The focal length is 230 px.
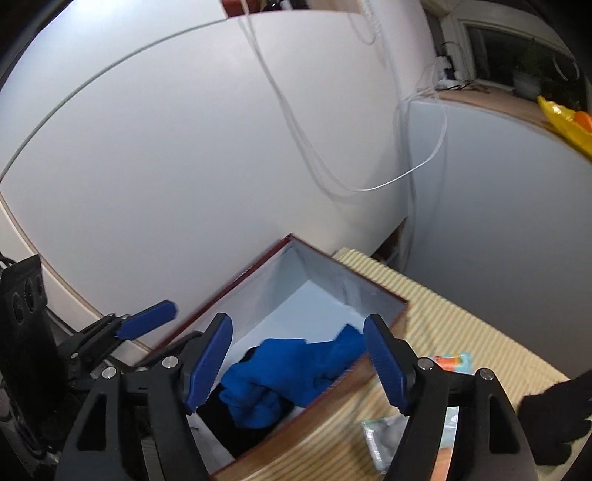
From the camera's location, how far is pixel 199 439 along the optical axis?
0.221m

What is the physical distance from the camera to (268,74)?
0.665 ft

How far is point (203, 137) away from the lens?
0.199 m

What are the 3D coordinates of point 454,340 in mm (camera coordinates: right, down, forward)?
(200, 107, 227)

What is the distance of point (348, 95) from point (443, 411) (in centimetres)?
37.8

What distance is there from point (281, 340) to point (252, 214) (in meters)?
0.157

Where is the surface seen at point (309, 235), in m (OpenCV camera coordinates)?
(0.019, -0.034, 0.360)

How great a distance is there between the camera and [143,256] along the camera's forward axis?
0.208m

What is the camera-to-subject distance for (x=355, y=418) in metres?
0.209

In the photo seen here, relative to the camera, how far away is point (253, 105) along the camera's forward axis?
21.3 centimetres

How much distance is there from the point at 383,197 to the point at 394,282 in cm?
21.1

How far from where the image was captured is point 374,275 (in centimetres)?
34.2

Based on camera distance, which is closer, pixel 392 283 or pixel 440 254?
pixel 392 283

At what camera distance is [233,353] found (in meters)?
0.318

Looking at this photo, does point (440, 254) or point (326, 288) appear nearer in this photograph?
point (326, 288)

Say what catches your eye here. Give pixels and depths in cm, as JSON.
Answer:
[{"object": "striped mat", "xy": [444, 315], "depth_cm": 25.6}]

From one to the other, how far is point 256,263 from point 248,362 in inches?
4.95

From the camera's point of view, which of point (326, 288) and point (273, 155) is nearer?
point (273, 155)
